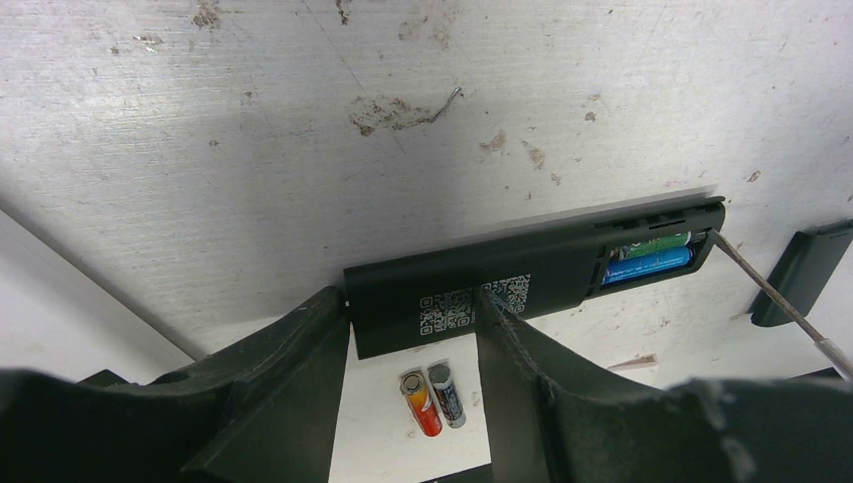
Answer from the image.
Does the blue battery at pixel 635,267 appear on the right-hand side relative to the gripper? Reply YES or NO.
YES
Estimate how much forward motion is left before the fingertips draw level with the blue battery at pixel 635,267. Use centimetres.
2.2 cm ahead.
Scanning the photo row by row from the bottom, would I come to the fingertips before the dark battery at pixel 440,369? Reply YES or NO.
NO.
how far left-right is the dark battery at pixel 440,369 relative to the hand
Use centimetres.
1.2 cm to the right, approximately.
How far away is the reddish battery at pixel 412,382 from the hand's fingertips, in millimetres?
roughly 56 mm
